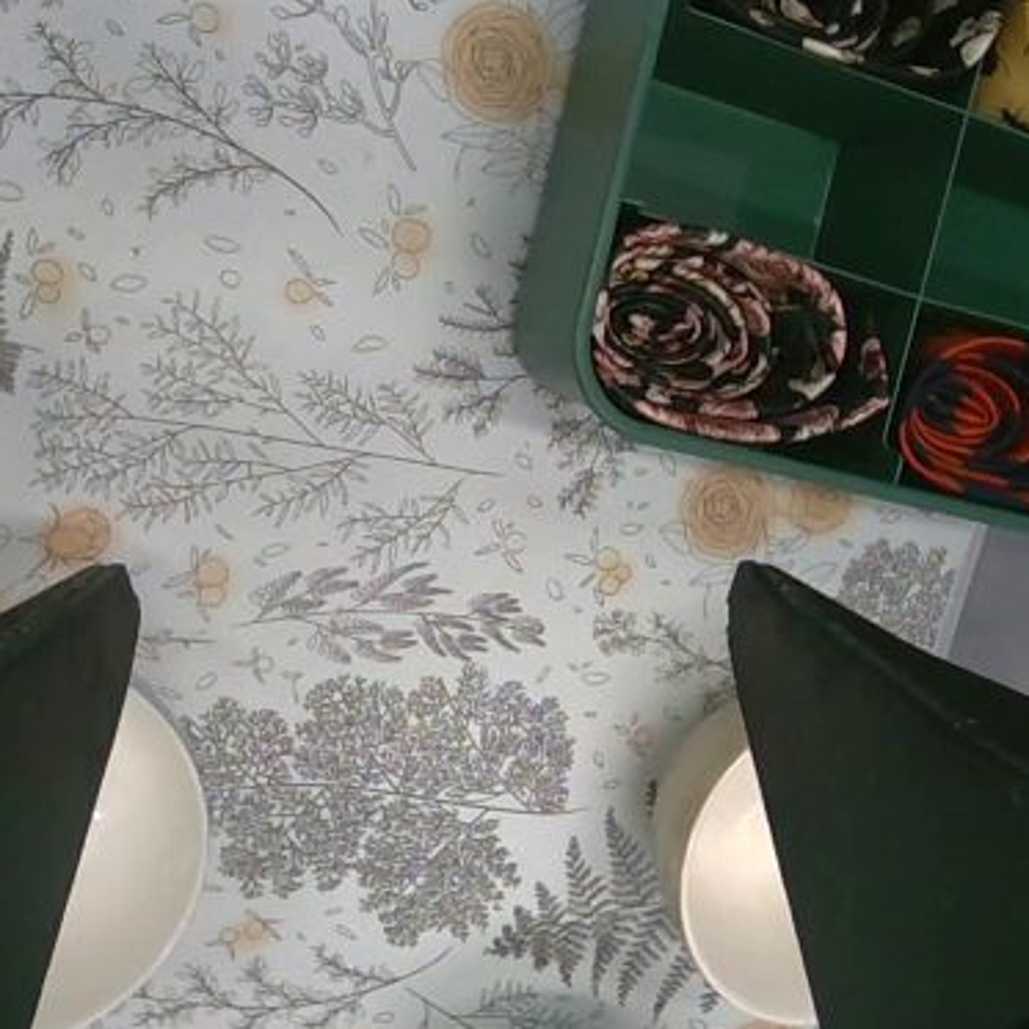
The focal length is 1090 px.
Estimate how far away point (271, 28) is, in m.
0.34
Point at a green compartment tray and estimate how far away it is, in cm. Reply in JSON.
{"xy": [931, 194], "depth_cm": 34.5}
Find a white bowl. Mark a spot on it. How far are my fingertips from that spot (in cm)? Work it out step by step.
Where the fingertips would meet: at (429, 587), depth ≈ 14.9 cm
White bowl: at (735, 892), depth ≈ 40.9 cm
Ahead = object depth - fingertip depth = 40.9 - 14.9 = 26.0 cm
Right of the fingertips ≈ 11.3 cm
Down from the fingertips ≈ 14.9 cm
Distance = sqrt(ahead^2 + right^2 + down^2) = sqrt(26.0^2 + 11.3^2 + 14.9^2) = 32.0 cm
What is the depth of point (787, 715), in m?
0.12
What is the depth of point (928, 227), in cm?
34.2
